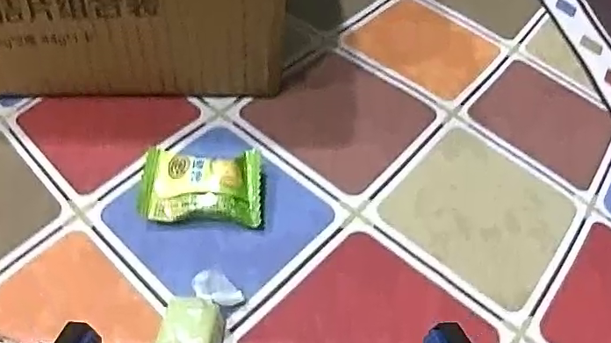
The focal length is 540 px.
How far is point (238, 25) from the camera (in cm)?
20.8
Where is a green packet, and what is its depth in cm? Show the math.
Pixel: (177, 189)
Opposite edges: (139, 187), (261, 189)
Apparent span = √((261 − 139)² + (189 − 187)²) = 122 px
Actual span ≈ 4.5 cm
Depth = focal length × actual span ÷ apparent span = 540 × 4.5 ÷ 122 = 19.9 cm
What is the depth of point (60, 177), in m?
0.213
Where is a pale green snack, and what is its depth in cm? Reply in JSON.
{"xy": [192, 327], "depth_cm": 16.1}
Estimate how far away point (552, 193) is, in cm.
20.7
